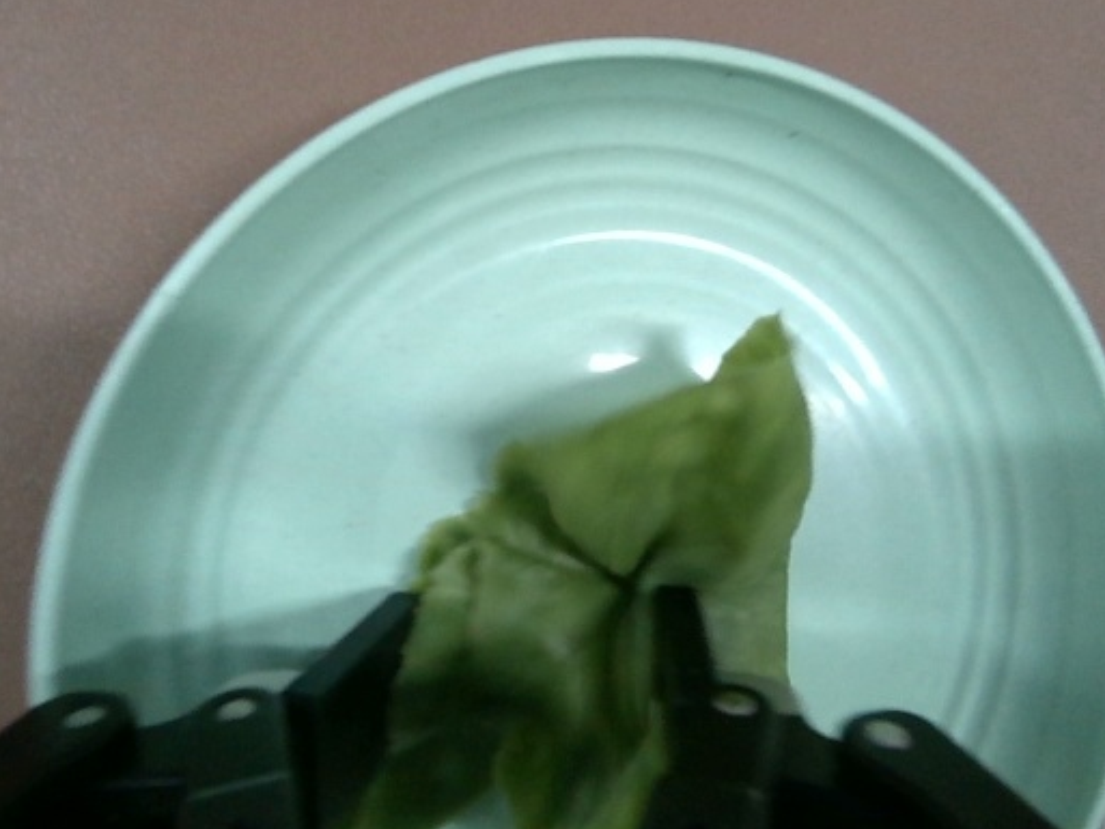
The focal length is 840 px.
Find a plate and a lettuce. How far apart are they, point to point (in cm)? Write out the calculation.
Plate: pixel (528, 244), depth ≈ 15.6 cm
Lettuce: pixel (524, 681), depth ≈ 14.0 cm
Gap in the image plane ≈ 7.5 cm
Depth gap = 15.6 - 14.0 = 1.6 cm
Total distance = sqrt(gap in the image plane^2 + depth gap^2) = sqrt(7.5^2 + 1.6^2) = 7.7 cm
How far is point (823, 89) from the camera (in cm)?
14.8
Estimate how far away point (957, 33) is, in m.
0.19
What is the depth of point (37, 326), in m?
0.14
